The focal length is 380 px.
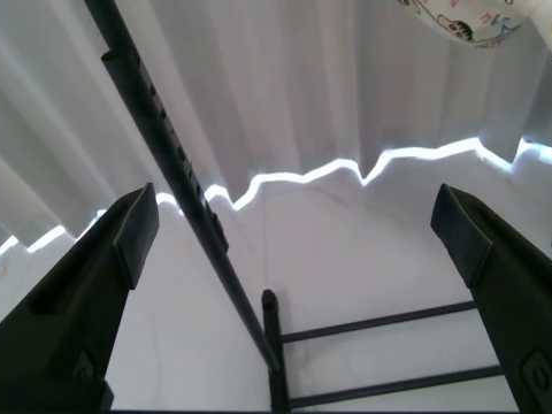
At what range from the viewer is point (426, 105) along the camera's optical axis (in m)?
1.21

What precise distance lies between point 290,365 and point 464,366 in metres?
0.37

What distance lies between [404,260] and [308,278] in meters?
0.25

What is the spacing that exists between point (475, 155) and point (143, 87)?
114.8cm

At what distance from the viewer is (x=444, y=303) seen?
890 mm

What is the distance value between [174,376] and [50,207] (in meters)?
0.72

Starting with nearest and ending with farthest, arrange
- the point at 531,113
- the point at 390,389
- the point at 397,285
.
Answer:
the point at 390,389 → the point at 397,285 → the point at 531,113

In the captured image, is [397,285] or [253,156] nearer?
[397,285]

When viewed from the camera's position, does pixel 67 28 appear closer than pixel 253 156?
Yes

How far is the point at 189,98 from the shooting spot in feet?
3.58

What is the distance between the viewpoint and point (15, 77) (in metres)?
1.01

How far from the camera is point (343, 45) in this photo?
1.05 m

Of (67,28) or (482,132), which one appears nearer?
(67,28)

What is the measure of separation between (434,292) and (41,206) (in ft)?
4.03

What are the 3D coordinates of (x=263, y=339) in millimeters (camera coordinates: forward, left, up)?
(690, 23, -245)

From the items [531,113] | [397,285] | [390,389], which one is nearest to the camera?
[390,389]

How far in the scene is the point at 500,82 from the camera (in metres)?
1.11

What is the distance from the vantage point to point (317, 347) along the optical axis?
87.3 centimetres

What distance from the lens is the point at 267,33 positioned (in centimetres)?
102.6

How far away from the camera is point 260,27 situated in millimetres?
1008

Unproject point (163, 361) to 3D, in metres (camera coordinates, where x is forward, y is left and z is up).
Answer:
(0.918, 0.279, -0.384)

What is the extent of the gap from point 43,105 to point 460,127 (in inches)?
50.85

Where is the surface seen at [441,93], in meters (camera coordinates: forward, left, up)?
(1.186, -0.511, 0.352)
